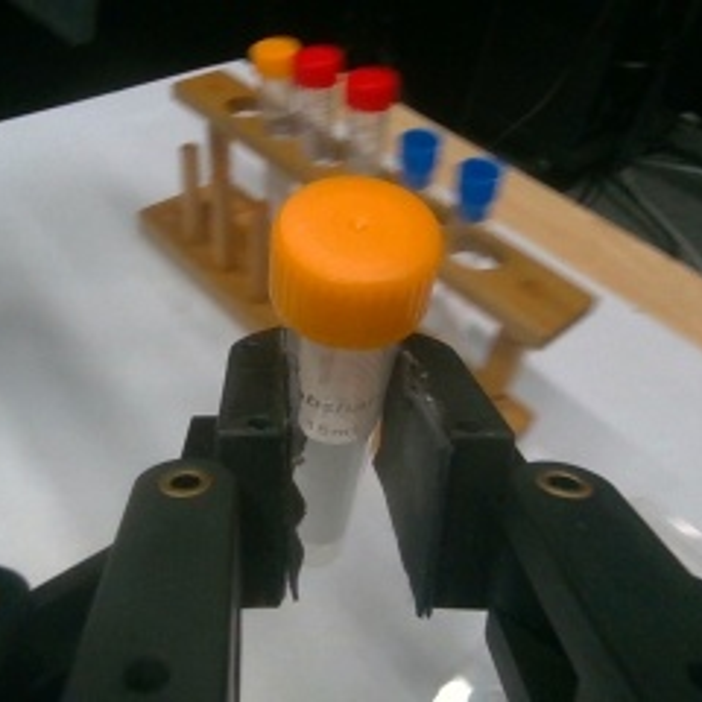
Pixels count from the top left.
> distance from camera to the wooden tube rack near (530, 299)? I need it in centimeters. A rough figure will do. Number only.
23
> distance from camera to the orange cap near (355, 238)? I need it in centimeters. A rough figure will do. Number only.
6
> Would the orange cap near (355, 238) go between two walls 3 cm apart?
yes
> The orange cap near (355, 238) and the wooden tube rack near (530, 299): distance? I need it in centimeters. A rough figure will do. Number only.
19
